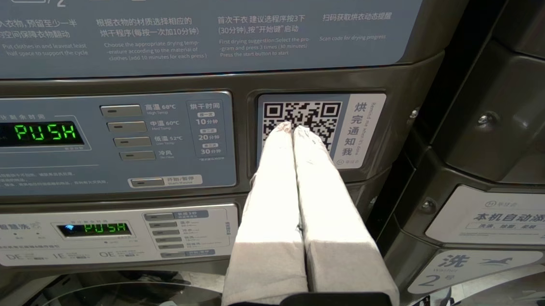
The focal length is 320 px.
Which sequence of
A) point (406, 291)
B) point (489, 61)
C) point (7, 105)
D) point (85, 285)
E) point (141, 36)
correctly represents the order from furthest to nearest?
point (406, 291) > point (85, 285) > point (489, 61) > point (7, 105) > point (141, 36)

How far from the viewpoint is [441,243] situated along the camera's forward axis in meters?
0.42

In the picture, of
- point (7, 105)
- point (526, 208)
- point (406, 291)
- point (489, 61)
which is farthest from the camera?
point (406, 291)

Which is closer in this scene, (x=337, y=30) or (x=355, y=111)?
(x=337, y=30)

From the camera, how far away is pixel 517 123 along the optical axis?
0.934ft

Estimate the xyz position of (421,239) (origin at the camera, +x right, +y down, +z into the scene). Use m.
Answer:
(0.201, 0.116, 0.432)

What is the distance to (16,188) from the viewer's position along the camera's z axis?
0.882 feet

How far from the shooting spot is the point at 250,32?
0.646ft

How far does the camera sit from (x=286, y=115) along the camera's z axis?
0.25 m

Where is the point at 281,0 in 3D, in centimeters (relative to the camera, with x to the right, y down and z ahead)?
(0.5, -8.9, 18.6)

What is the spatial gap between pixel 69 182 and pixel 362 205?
0.993 ft

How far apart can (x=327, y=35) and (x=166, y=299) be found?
0.51 meters

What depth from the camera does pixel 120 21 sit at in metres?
0.18

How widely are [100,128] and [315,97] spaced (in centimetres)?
16.3

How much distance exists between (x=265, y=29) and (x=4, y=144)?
0.703 feet

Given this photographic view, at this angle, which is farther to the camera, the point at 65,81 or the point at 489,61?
the point at 489,61

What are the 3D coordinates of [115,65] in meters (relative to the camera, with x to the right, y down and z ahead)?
(-0.100, -0.056, 0.202)

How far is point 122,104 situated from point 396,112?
215mm

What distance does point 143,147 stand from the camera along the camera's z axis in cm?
25.1

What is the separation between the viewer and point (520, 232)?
40.1cm

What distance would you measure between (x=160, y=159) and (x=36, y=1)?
5.22 inches

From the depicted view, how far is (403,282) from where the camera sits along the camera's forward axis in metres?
0.51

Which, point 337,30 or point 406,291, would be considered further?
point 406,291
